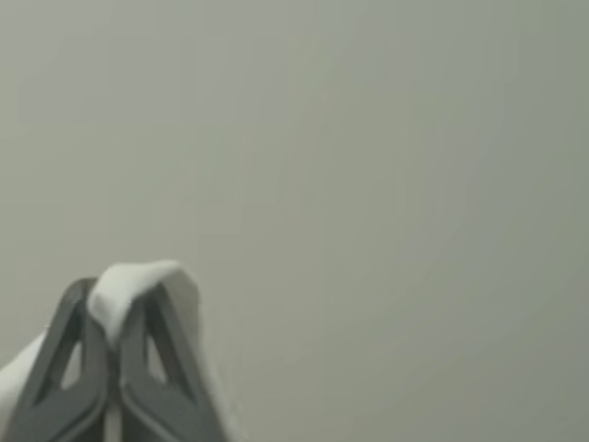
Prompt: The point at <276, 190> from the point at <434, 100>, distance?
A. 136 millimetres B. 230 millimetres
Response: A

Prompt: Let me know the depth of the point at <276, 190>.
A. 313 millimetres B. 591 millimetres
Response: B

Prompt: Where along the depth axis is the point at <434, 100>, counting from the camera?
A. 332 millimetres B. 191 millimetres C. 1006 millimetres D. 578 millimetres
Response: D

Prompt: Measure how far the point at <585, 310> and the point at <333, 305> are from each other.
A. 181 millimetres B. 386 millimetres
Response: A

